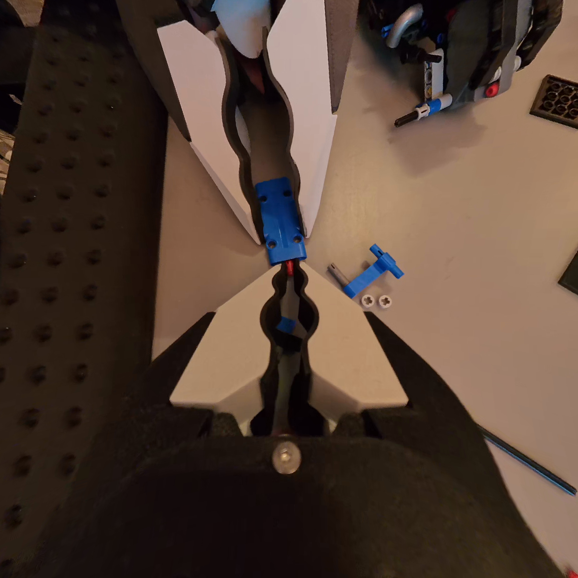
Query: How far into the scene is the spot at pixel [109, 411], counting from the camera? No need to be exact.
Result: 0.13 m.
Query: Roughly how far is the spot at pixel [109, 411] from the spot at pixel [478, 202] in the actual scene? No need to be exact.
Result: 0.24 m.
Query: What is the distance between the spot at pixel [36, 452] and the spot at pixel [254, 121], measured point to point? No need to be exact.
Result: 0.23 m.
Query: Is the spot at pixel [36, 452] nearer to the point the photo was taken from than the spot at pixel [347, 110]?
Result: Yes.
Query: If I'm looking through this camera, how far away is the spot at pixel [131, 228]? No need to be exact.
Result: 0.15 m.
